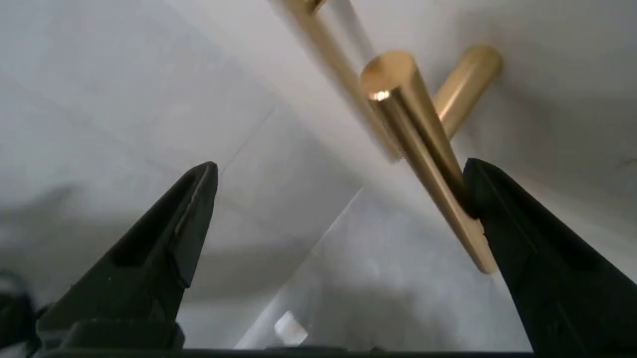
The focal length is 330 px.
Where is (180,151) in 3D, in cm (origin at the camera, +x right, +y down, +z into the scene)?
(-24.3, -4.9, 57.8)

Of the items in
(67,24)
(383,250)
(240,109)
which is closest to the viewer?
(67,24)

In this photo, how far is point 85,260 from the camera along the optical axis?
0.59m

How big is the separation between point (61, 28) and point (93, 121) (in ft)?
0.42

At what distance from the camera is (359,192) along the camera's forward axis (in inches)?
35.54

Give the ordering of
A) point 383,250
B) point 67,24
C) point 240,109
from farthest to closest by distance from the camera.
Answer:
point 383,250 → point 240,109 → point 67,24

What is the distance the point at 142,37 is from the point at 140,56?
0.088 ft

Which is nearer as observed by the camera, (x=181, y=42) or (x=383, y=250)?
(x=181, y=42)

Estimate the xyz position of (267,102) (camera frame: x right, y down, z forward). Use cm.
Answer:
(-9.4, -14.4, 61.6)

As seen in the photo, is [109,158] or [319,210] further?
[319,210]

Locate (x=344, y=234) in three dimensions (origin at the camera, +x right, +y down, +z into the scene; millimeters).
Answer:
(78, 154, 900)

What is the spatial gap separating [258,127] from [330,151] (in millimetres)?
190

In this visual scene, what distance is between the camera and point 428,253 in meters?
0.74

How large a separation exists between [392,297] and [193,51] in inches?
26.10

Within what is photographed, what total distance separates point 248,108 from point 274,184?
195 mm

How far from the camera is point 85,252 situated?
1.914 feet

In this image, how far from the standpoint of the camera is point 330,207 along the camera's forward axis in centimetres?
87.5

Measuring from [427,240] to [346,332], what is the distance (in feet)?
1.02

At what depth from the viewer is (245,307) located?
0.92m

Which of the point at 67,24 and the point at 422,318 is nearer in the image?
the point at 67,24

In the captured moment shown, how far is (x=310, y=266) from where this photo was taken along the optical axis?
0.95 m

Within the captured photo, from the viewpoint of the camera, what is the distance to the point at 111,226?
583 mm

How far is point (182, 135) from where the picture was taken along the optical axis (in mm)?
565
